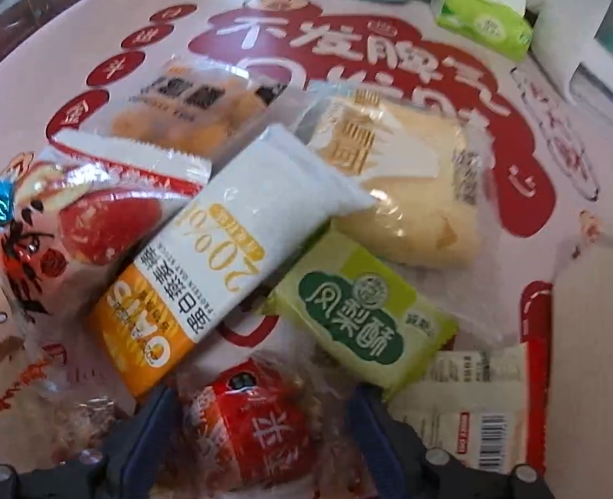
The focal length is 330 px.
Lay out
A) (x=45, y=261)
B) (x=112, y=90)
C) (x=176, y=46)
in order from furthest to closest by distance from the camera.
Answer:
(x=176, y=46) > (x=112, y=90) > (x=45, y=261)

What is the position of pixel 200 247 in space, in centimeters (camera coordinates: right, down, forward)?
(-3.8, -0.1, 11.5)

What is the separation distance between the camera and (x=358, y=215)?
0.128 meters

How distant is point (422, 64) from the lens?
269 mm

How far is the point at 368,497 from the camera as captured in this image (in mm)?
109

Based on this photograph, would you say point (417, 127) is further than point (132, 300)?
Yes

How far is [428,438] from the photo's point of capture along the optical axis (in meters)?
0.101

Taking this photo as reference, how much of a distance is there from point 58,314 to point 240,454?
0.278 ft

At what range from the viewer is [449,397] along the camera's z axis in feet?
0.357

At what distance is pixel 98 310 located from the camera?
0.111m

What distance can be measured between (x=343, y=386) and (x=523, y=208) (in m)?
0.177

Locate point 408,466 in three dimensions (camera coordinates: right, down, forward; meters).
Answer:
(0.028, 0.053, 0.068)

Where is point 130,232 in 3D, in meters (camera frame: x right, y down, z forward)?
(-0.063, -0.008, 0.109)

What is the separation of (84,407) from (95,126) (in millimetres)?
138

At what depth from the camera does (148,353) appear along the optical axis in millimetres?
105

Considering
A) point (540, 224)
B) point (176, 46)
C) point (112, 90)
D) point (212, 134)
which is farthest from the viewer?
point (176, 46)

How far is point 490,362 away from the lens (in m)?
0.116

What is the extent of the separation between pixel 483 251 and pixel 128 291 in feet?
0.596

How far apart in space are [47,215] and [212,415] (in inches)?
3.53

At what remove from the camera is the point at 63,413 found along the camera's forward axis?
8.3 centimetres

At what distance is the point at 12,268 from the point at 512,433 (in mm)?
202

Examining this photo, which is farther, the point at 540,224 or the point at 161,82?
the point at 540,224

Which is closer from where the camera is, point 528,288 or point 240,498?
point 240,498
